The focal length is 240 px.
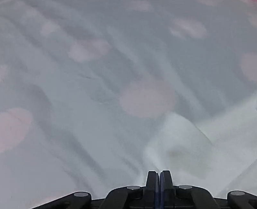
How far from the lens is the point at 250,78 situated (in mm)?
300

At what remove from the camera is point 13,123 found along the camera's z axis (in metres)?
0.282

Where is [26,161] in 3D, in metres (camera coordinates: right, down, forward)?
(-0.112, 0.059, 0.238)

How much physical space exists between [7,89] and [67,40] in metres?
0.147

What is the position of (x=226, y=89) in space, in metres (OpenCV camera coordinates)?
(0.124, -0.021, 0.288)

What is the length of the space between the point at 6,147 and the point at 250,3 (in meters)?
0.606

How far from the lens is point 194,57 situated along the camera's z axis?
344mm

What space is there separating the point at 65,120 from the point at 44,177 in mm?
77

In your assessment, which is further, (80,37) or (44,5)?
(44,5)

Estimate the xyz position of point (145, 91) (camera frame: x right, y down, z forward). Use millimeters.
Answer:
(21, -16, 297)

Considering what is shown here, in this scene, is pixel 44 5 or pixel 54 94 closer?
pixel 54 94

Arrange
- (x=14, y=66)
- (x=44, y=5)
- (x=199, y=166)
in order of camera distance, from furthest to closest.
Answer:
(x=44, y=5), (x=14, y=66), (x=199, y=166)

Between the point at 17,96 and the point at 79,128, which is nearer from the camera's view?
the point at 79,128

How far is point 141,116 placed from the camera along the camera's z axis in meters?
0.269

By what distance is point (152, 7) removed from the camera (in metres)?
0.502

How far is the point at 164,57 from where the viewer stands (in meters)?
0.351

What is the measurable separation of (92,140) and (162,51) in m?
0.185

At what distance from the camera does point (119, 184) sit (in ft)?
0.688

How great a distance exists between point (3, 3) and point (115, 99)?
71.6cm

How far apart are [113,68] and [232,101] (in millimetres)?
168

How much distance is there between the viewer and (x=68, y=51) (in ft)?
1.292

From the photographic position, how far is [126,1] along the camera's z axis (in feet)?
1.781

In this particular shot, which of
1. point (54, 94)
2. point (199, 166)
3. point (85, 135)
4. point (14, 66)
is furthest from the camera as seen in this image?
point (14, 66)
